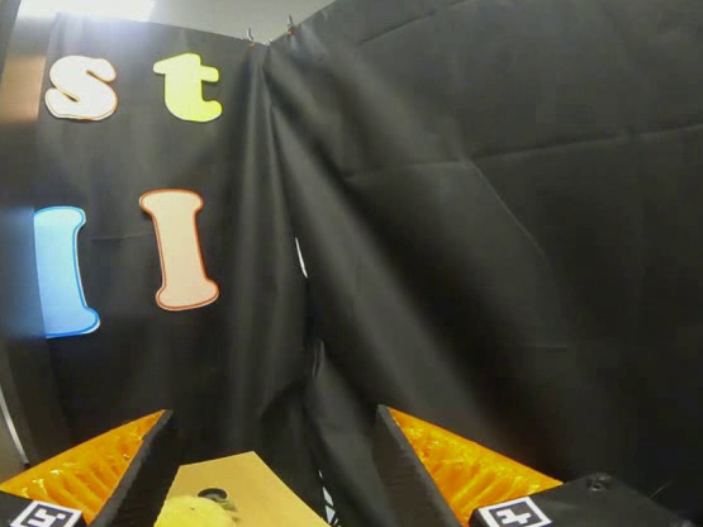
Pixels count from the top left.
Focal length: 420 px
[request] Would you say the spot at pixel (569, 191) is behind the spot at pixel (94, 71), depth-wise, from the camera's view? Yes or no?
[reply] No.
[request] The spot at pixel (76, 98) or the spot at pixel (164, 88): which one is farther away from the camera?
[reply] The spot at pixel (164, 88).
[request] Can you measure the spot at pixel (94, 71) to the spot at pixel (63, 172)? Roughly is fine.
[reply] 34 centimeters.
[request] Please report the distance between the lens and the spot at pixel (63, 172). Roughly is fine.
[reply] 68 centimeters.
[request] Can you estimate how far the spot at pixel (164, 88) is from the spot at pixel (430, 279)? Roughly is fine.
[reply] 88 centimeters.
